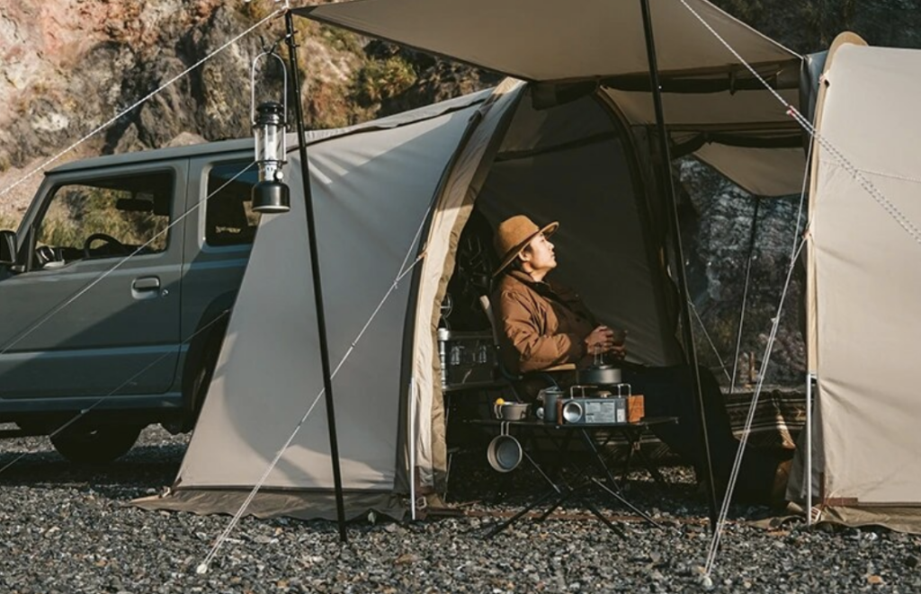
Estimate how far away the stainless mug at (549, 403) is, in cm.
607.4
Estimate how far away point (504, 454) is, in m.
6.17
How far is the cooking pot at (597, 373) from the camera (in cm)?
603.9
